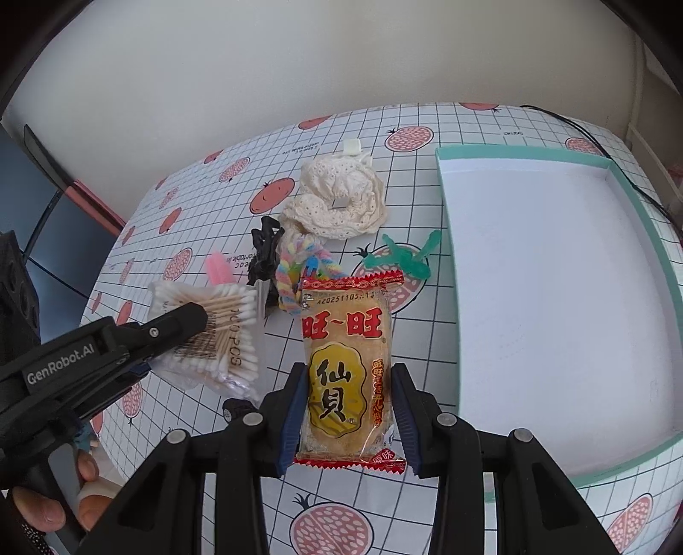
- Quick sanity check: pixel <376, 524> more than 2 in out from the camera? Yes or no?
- Yes.
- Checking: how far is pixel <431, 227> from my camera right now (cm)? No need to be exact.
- 22 cm.
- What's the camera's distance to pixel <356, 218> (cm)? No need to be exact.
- 23 cm.
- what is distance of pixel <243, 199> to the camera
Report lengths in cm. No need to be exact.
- 35 cm.
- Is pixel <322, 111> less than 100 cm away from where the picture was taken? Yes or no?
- Yes.
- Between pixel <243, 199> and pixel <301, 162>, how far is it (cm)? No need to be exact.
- 10 cm.
